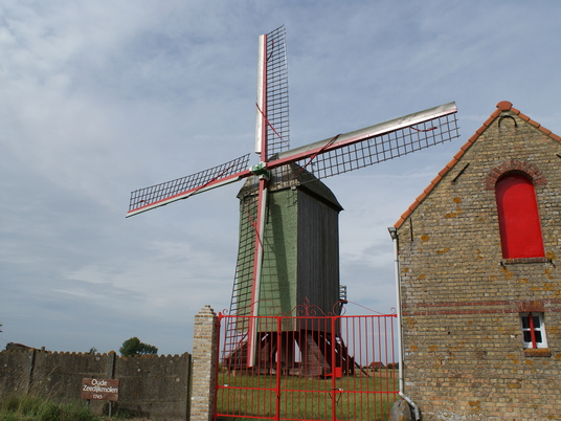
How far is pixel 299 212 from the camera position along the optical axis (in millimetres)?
16035

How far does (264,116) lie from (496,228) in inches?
412

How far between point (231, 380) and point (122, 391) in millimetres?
4056

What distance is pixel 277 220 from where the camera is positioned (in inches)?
630

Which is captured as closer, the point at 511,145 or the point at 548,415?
the point at 548,415

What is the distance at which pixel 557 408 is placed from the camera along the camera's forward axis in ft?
26.0

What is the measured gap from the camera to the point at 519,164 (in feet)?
30.6

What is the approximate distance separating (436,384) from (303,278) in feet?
24.6

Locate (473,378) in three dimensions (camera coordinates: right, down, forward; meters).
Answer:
(3.44, 3.00, 8.32)

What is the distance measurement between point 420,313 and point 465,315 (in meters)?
0.79

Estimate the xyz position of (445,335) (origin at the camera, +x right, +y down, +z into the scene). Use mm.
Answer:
(3055, 2321, 8643)

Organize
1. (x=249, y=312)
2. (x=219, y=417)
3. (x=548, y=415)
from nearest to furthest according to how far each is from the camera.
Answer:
(x=548, y=415)
(x=219, y=417)
(x=249, y=312)

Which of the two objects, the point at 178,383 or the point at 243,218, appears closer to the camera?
the point at 178,383

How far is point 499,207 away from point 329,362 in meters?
9.80

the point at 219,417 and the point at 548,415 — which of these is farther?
the point at 219,417

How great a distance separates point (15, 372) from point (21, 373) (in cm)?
18

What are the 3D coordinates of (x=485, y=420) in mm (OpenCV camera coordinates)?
(3548, 3643, 8099)

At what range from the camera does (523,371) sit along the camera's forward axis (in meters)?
8.18

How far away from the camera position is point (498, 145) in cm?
957

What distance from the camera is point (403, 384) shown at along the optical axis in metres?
8.59

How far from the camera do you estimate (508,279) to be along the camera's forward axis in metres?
8.71

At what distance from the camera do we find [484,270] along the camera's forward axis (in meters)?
8.86

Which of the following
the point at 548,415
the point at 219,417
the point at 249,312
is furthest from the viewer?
the point at 249,312
